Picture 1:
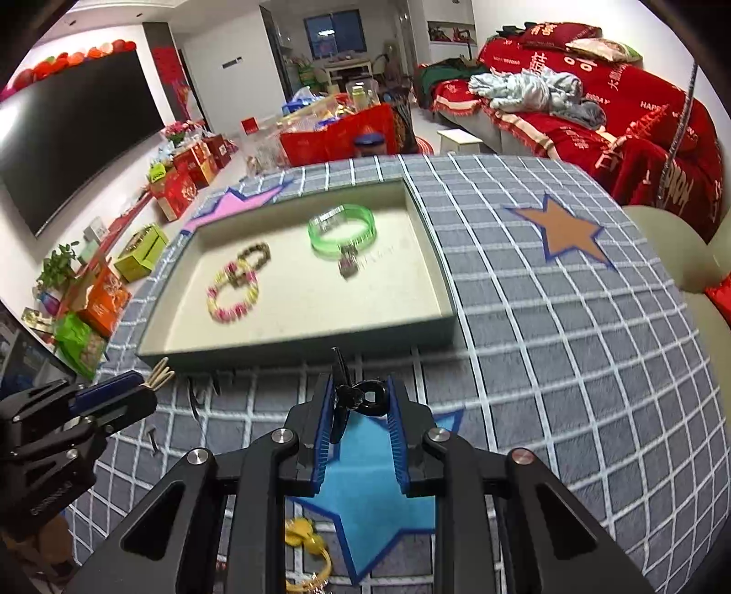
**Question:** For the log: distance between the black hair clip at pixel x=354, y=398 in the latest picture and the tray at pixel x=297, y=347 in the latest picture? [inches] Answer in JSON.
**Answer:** {"result_in": 3.6}

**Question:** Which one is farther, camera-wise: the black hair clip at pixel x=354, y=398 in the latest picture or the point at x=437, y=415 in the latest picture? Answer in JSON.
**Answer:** {"result": "point at x=437, y=415 in the latest picture"}

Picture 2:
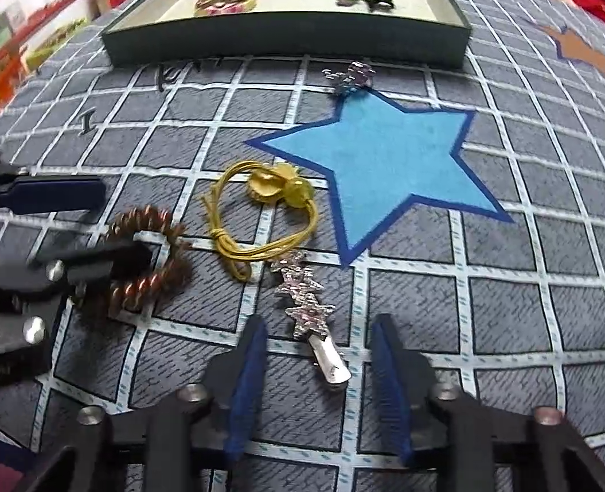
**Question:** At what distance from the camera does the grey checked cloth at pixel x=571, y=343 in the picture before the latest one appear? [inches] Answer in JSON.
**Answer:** {"result_in": 7.2}

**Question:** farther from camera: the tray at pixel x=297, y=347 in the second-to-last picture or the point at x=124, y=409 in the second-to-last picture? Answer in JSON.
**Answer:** {"result": "tray at pixel x=297, y=347 in the second-to-last picture"}

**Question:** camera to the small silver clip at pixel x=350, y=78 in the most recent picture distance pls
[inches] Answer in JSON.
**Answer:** {"result_in": 7.9}

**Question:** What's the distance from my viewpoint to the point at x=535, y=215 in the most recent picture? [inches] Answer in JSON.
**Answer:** {"result_in": 6.0}

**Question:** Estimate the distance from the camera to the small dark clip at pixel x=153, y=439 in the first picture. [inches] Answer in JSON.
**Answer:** {"result_in": 7.4}

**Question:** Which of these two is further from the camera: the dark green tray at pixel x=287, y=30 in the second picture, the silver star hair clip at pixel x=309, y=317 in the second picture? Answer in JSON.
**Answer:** {"result": "dark green tray"}

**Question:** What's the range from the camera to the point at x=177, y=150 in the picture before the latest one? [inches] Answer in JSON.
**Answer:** {"result_in": 74.3}

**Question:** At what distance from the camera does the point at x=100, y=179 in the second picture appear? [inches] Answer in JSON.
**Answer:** {"result_in": 6.5}

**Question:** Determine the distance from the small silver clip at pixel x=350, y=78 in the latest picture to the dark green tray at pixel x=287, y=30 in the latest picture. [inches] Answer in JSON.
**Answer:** {"result_in": 2.5}

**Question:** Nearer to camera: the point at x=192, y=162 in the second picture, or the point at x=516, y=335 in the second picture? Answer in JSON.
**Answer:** {"result": "point at x=516, y=335 in the second picture"}

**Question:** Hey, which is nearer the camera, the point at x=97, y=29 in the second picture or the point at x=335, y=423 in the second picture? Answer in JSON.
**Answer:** {"result": "point at x=335, y=423 in the second picture"}

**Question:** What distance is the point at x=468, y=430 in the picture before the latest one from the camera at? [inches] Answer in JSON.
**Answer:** {"result_in": 6.4}

